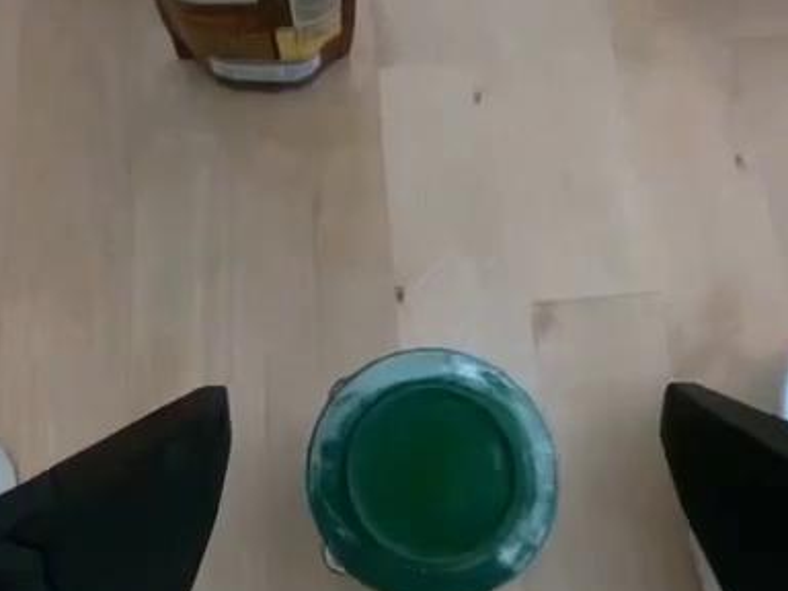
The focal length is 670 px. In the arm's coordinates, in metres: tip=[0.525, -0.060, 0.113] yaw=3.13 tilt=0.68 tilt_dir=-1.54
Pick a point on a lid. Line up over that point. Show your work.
Lid: at (431, 473)
Where the gripper would land: (445, 420)
Gap right in the image ≈ -0.002 m
Gap up in the image ≈ -0.009 m
Image right, in the arm's axes = (cos(yaw), sin(yaw)) = (cos(3.13), sin(3.13)) = (-1.000, 0.012)
Image up, in the arm's axes = (-sin(yaw), cos(yaw)) = (-0.012, -1.000)
Move = gap right × image right + gap up × image up = -0.002 × (-1.000, 0.012) + (-0.009) × (-0.012, -1.000) = (0.002, 0.009) m
Goal = tip + move = (0.525, -0.060) + (0.002, 0.009) = (0.527, -0.051) m
Distance to move = √(0.002² + 0.009²) = 0.009 m
Lined up already (within 0.02 m)? 0.009 < 0.02, so yes
